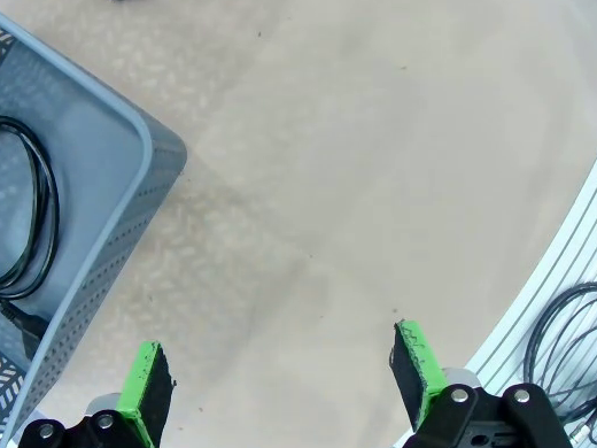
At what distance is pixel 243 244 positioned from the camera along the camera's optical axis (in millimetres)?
325

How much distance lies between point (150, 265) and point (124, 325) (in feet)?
0.21

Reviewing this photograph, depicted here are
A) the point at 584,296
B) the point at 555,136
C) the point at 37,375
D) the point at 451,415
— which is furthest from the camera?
the point at 584,296

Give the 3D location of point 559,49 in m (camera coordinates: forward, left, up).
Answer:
(0.310, -0.246, 0.159)

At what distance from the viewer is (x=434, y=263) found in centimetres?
33.6

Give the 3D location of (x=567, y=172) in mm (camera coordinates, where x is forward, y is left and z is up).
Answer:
(329, -252, 45)

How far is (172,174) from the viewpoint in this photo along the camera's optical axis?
0.28 metres

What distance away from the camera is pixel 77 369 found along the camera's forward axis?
0.34m

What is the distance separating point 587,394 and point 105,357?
0.68 meters

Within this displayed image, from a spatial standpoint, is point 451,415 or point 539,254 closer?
point 451,415

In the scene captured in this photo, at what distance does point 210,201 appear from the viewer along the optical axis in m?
0.32

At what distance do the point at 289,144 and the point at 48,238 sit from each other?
22.0cm

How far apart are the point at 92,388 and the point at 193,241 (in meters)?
0.19

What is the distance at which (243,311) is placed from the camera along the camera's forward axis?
13.19 inches

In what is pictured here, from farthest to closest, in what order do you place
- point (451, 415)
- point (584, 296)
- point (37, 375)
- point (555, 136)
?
point (584, 296), point (555, 136), point (37, 375), point (451, 415)

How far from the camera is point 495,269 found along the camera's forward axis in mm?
340

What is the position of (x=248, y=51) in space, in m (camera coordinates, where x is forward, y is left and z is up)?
(0.300, 0.038, 0.133)

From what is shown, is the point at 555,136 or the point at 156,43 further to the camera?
the point at 555,136

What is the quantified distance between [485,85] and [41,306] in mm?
434

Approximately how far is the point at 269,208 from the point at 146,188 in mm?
121

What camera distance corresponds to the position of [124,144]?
30.3 centimetres

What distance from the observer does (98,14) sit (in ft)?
0.94

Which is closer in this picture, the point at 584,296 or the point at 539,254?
the point at 539,254
